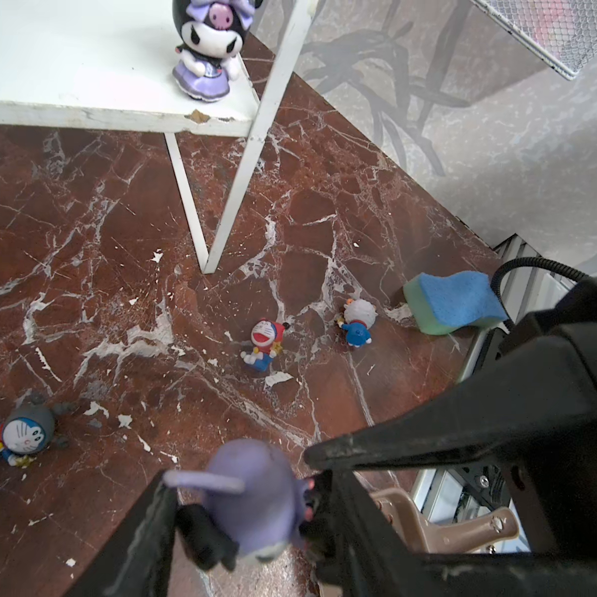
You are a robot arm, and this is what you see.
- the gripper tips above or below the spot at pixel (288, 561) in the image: Above.
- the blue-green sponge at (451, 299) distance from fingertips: 371 mm.
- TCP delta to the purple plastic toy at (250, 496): Left by 1 mm, then down by 1 mm, then back by 1 mm.
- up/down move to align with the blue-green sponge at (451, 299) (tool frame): Down by 86 mm.
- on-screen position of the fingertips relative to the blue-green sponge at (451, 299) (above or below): Below.
